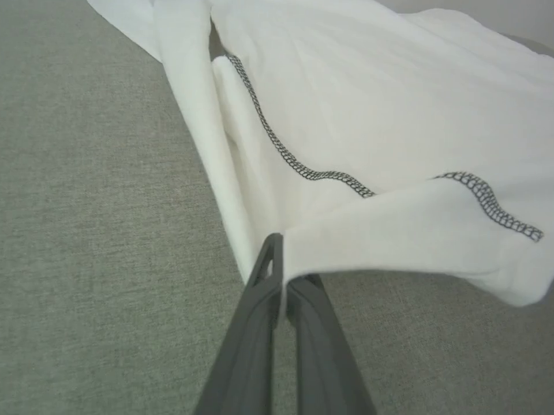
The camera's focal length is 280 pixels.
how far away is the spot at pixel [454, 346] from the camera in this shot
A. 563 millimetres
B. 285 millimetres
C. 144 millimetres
C
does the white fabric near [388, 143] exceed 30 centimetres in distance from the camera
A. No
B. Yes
A
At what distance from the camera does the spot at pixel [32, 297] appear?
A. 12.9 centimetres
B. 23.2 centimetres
A
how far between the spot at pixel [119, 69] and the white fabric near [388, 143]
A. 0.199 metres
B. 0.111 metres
A
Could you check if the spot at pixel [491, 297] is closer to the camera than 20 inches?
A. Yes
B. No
A
